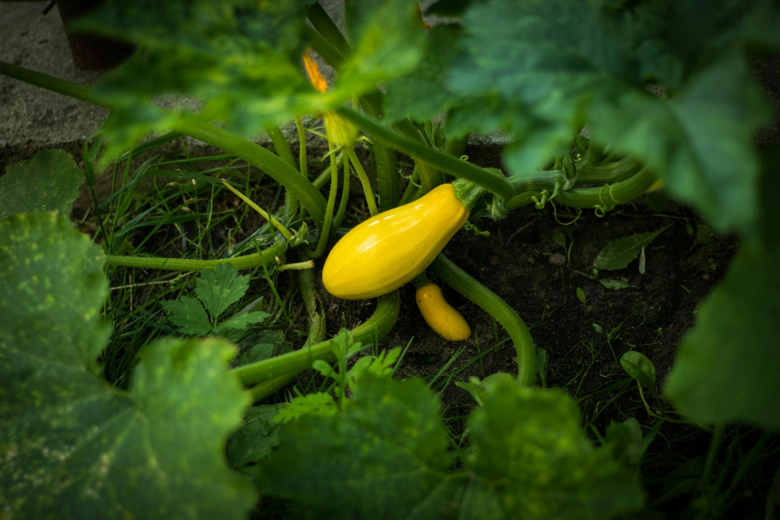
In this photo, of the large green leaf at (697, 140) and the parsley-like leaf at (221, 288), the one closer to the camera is the large green leaf.
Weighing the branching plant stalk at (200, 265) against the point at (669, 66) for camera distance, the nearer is the point at (669, 66).
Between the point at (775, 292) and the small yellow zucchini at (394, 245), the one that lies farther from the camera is the small yellow zucchini at (394, 245).
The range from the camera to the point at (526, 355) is 0.734 metres.
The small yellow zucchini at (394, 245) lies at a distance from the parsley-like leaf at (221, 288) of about 0.181 metres.
